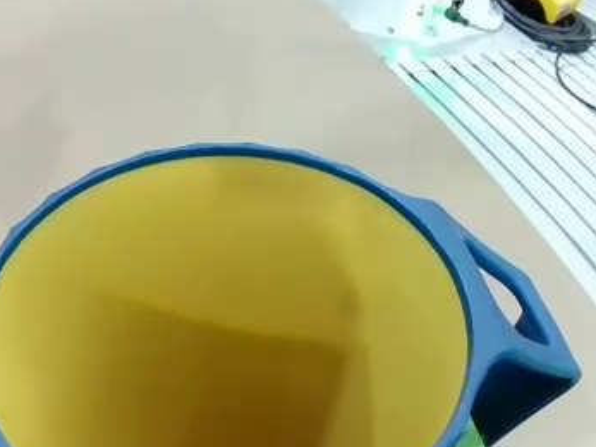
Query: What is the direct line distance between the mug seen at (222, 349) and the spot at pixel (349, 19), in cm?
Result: 62.9 cm.
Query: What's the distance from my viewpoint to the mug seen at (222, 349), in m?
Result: 0.144 m.
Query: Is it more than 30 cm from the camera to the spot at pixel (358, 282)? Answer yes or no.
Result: No.
